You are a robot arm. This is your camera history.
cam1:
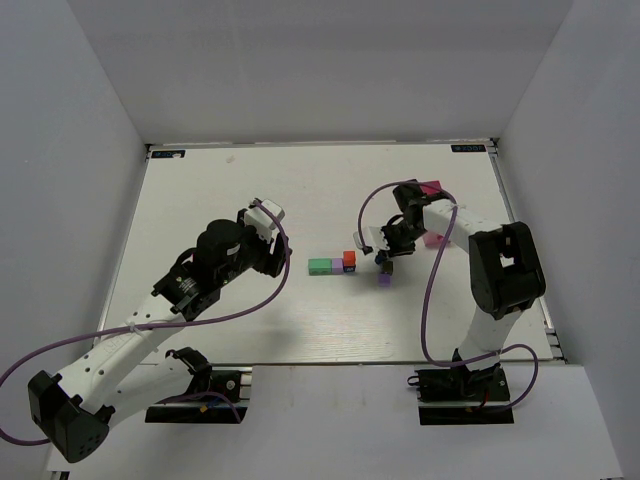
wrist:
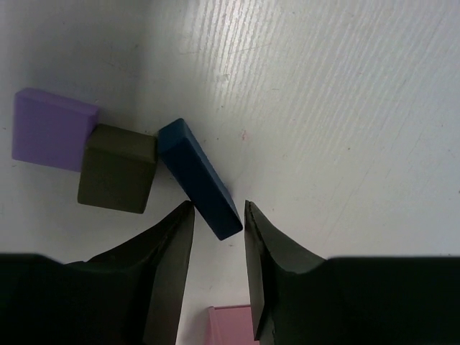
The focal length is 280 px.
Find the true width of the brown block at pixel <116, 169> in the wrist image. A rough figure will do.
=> Roughly 29mm
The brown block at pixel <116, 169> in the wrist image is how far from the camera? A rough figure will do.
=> Roughly 118mm
